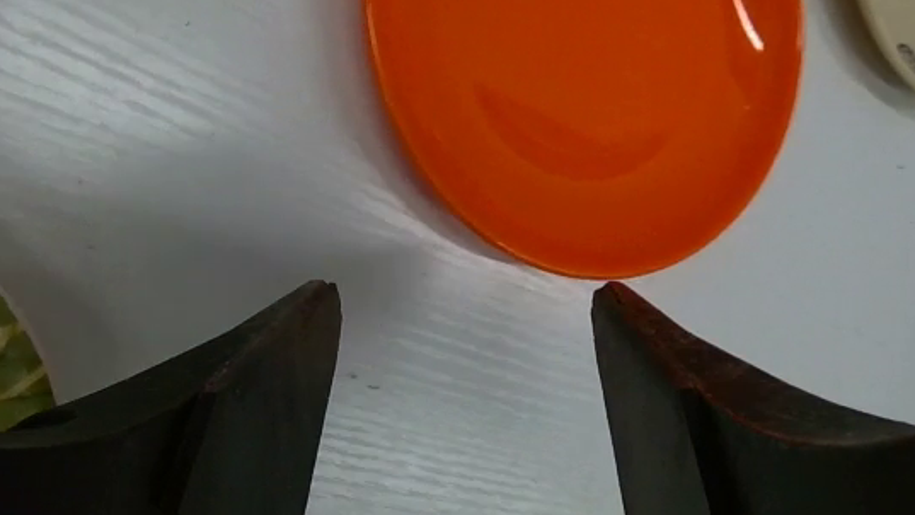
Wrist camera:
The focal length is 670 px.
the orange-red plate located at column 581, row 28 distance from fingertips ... 0.09 m
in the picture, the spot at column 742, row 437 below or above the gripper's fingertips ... below
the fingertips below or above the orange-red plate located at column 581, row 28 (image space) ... below
